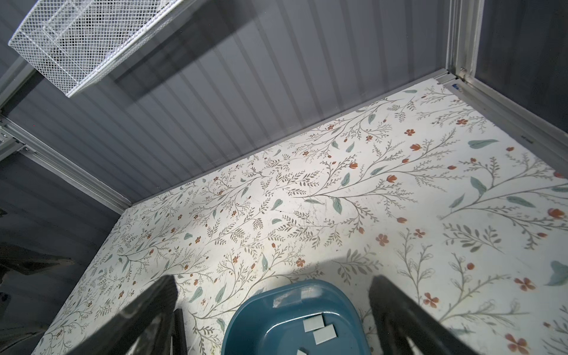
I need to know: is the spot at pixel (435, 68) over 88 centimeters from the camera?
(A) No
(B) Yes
(A) No
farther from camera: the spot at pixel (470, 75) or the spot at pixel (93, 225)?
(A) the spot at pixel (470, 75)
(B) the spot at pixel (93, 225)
(B) the spot at pixel (93, 225)
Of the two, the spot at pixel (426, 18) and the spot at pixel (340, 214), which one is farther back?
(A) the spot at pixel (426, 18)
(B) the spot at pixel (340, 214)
(A) the spot at pixel (426, 18)
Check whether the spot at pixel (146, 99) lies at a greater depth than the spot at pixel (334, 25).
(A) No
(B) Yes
(B) Yes
